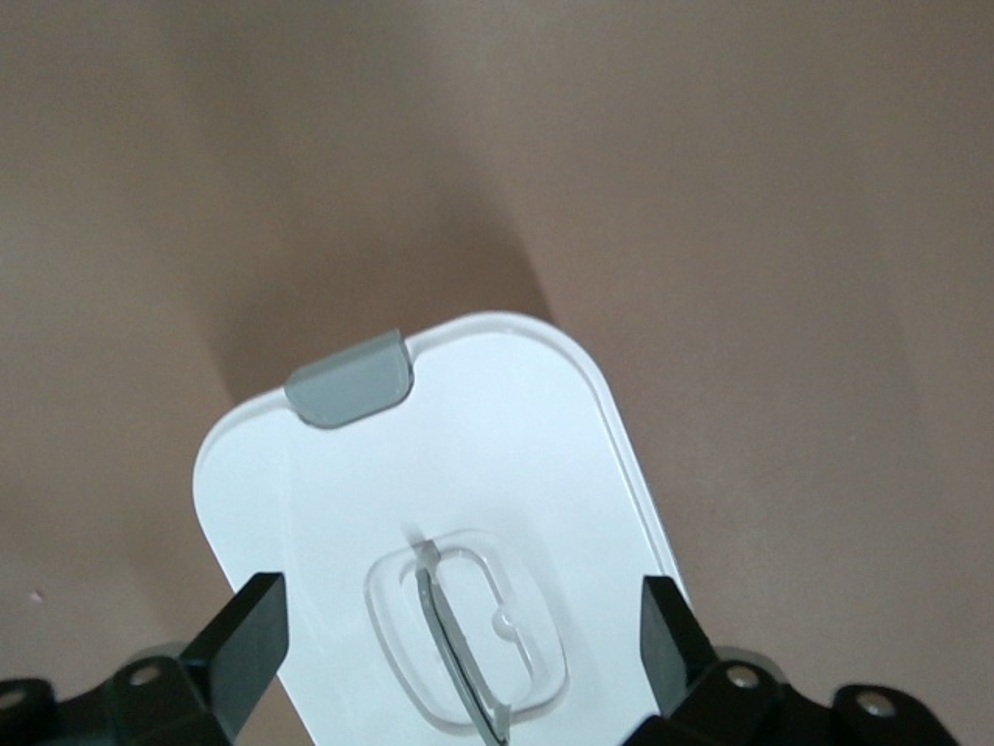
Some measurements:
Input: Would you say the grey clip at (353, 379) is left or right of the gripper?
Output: Left
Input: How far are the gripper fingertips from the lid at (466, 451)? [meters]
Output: 0.140 m
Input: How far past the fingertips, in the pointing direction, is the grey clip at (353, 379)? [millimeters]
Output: 130 mm
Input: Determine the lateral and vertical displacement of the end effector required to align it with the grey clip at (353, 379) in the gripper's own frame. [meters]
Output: 0.061 m left and 0.051 m up
